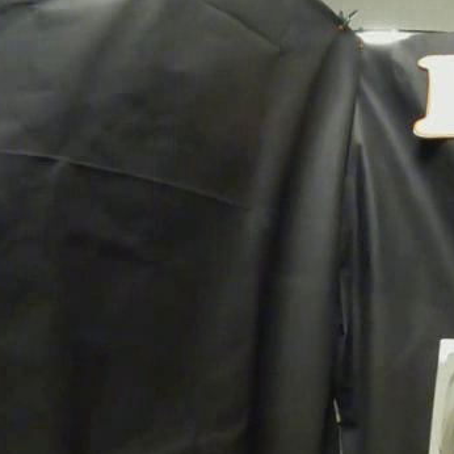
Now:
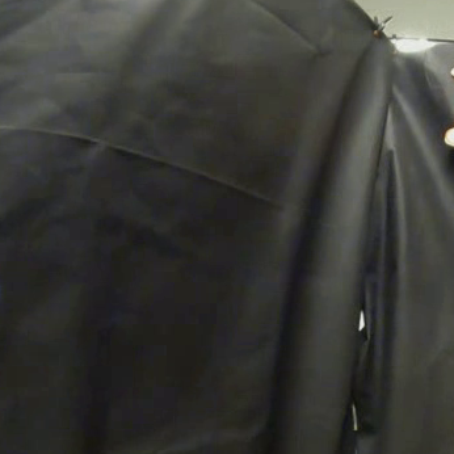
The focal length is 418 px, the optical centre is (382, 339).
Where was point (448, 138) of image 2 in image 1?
[417, 129]
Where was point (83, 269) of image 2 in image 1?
[54, 285]
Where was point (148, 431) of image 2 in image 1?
[130, 437]
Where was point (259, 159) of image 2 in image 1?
[222, 162]
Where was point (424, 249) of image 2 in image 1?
[396, 242]
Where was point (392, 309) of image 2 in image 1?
[368, 303]
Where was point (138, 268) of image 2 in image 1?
[107, 280]
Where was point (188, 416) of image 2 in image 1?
[167, 421]
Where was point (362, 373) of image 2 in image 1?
[341, 368]
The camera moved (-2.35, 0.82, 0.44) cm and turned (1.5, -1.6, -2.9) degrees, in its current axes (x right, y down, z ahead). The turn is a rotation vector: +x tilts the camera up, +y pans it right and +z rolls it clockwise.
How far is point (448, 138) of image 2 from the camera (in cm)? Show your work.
In image 1: (417, 129)
Lens distortion: too large to triangulate
Depth: about 91.9 cm
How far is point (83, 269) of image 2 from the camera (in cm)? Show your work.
In image 1: (54, 285)
Lens distortion: too large to triangulate
Depth: about 31.9 cm
